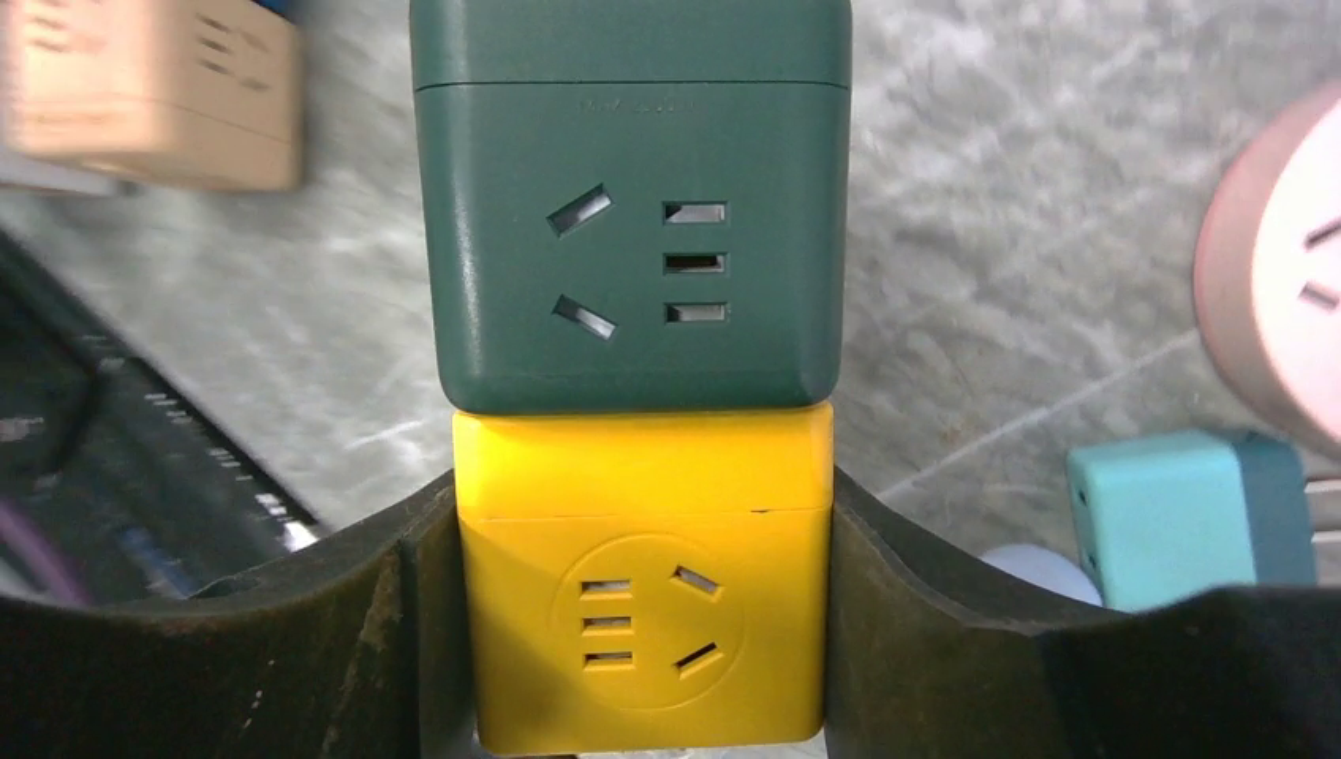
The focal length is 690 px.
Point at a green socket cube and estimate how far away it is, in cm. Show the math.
Position in the image: (634, 119)
Opposite edges: (424, 207), (845, 207)
Size in pixels = 845 - 424 = 421 px
Actual size ≈ 5.5 cm
Distance from the camera = focal length × actual size / size in pixels = 690 × 5.5 / 421 = 9.0 cm
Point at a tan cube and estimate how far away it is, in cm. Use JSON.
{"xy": [155, 90], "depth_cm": 19.1}
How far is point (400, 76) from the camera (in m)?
0.232
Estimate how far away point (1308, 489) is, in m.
0.179
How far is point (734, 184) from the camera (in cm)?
8.8
